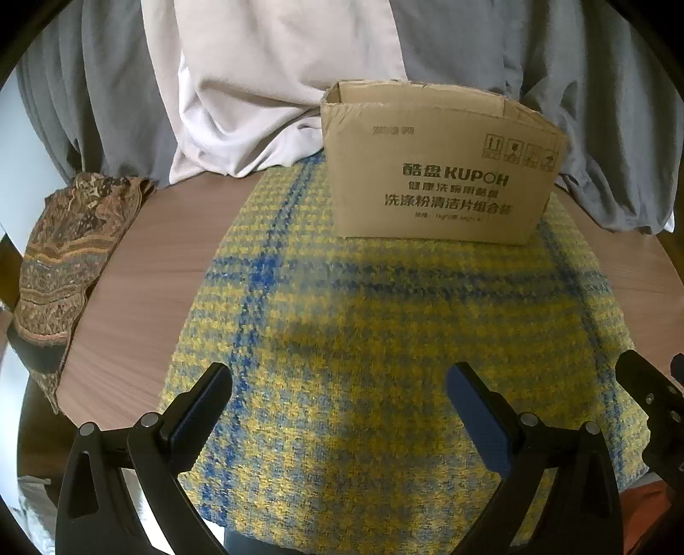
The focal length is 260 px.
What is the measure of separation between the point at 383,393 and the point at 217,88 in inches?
18.47

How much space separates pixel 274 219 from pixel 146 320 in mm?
211

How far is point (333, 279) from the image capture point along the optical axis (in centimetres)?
25.7

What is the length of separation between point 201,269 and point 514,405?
0.356 metres

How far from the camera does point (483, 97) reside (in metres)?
0.235

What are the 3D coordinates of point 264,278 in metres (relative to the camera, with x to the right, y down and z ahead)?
(-0.078, -0.012, 0.267)

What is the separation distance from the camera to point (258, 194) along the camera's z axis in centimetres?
37.6

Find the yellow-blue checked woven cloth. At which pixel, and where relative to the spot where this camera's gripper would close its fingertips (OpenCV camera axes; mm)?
(385, 325), offset (39, -5, 90)

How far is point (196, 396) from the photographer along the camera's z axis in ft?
0.257

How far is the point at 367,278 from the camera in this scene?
0.831 ft

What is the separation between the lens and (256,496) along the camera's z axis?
0.467ft

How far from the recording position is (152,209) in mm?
432

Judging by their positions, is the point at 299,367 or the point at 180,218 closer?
the point at 299,367

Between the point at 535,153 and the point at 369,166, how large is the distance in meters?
0.158

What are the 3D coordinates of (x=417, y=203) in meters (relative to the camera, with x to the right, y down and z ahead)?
(0.076, -0.083, 0.237)

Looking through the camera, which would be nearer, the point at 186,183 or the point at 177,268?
the point at 177,268

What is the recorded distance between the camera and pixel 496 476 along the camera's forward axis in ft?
0.429

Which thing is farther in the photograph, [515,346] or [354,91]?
[354,91]
